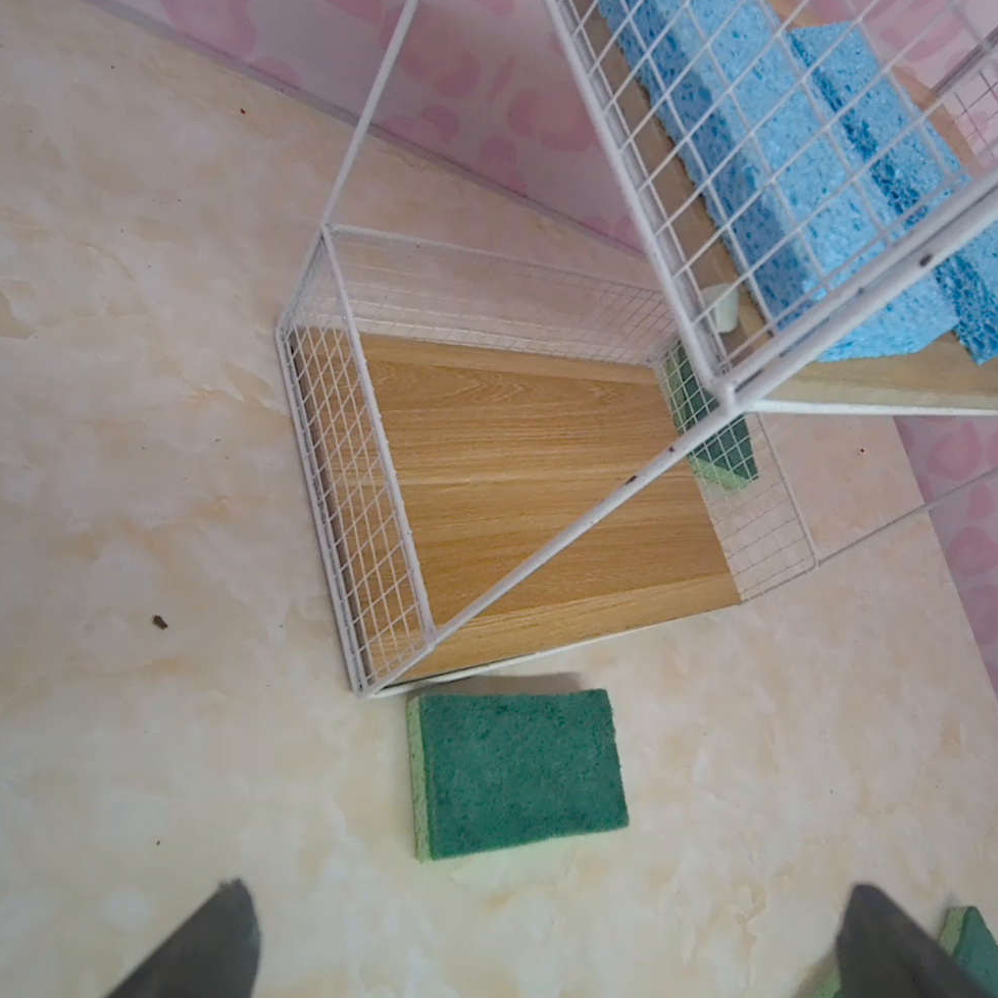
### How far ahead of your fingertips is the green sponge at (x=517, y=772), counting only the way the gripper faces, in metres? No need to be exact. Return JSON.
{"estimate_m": 0.19}

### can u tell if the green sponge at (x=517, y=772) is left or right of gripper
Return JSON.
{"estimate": "left"}

